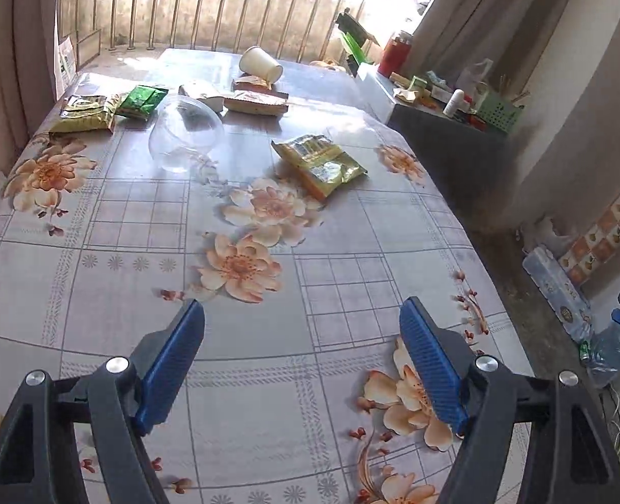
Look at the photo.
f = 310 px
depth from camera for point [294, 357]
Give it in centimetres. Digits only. 23.6
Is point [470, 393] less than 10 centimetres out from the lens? yes
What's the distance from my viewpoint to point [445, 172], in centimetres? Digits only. 110.3
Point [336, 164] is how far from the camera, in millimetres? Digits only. 385
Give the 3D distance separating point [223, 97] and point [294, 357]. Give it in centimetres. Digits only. 36.1
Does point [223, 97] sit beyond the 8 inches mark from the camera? yes
